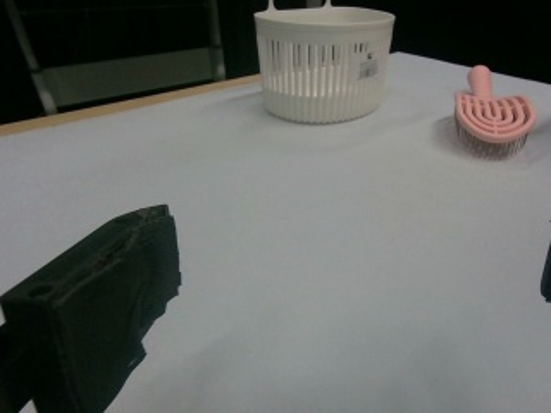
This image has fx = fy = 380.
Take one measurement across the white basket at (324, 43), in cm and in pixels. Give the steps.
Actual size ≈ 13.6 cm
Opposite edges: (260, 61), (386, 61)
Size in pixels = 386 - 260 = 126 px
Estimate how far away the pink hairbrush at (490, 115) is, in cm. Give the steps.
Actual size ≈ 6.3 cm
Opposite edges: (467, 146), (504, 98)
Size in pixels = √((504 - 467)² + (146 - 98)²) = 61 px
Distance from the camera = focal length · actual size / size in pixels = 380 · 6.3 / 61 = 39.2 cm
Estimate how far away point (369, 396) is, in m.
0.159
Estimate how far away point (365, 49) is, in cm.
37.9
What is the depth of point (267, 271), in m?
0.221
